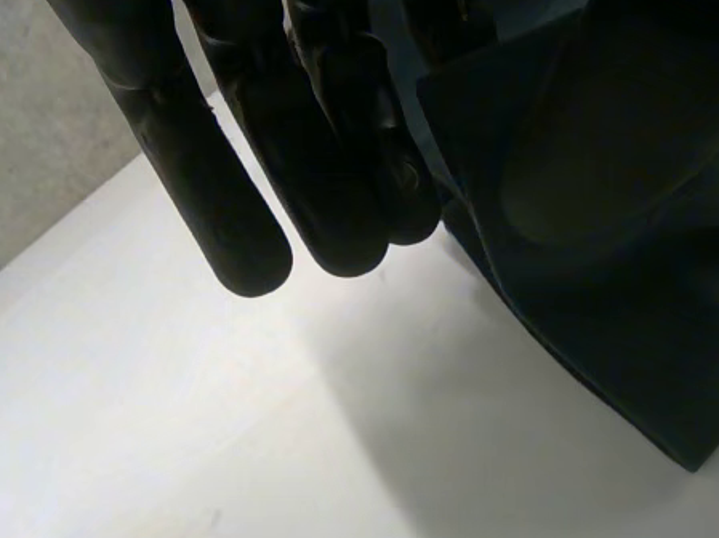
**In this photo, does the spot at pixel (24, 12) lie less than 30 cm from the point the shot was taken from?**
no

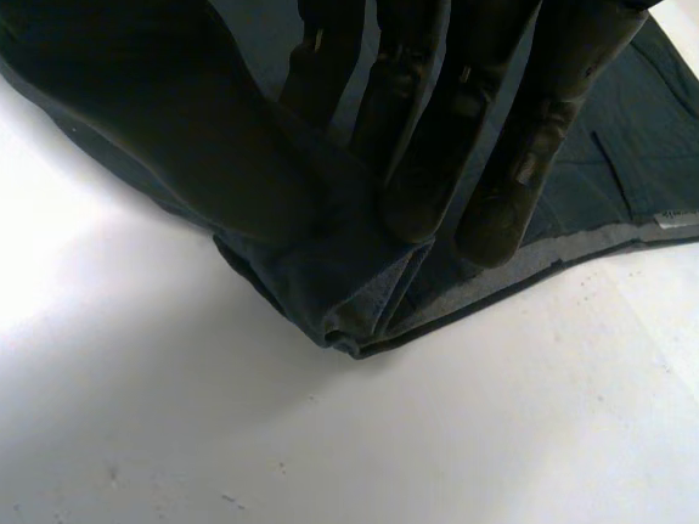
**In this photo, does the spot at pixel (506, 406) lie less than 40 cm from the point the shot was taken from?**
yes

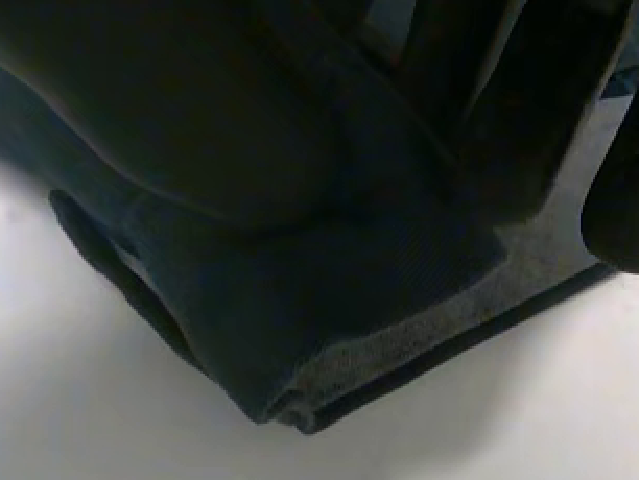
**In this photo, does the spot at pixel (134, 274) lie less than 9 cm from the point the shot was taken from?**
no

